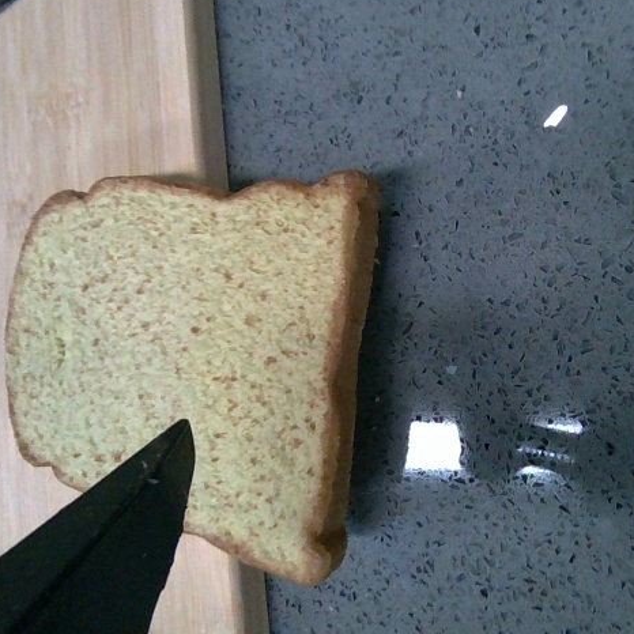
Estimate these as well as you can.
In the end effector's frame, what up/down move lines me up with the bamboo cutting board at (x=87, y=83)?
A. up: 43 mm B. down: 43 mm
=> A
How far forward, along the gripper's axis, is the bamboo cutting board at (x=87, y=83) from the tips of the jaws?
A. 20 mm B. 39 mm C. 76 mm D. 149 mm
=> D
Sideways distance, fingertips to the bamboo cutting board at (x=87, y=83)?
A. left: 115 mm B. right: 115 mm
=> A
